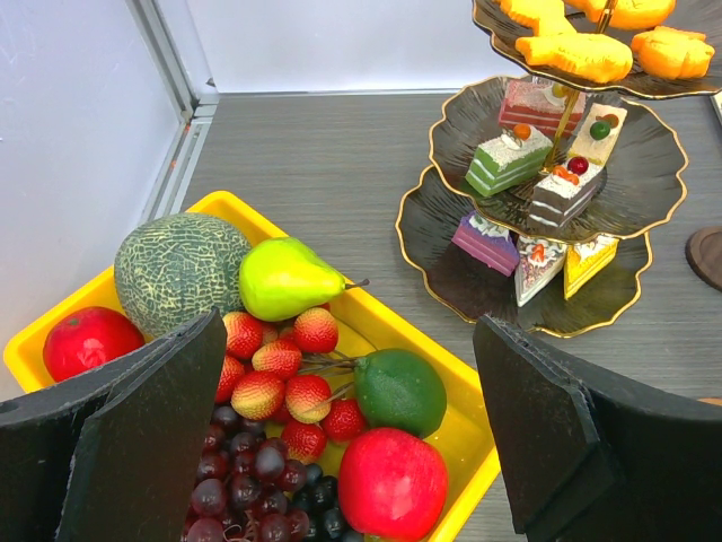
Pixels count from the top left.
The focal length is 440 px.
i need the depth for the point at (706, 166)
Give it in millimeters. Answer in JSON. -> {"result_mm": 529}
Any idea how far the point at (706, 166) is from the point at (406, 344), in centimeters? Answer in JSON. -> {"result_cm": 45.3}
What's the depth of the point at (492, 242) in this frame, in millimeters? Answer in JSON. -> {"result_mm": 439}
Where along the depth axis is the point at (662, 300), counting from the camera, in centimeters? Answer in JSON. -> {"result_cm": 43.3}
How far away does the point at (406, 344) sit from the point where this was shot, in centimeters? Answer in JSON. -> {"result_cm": 36.7}
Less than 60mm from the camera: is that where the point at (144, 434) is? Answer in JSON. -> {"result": false}
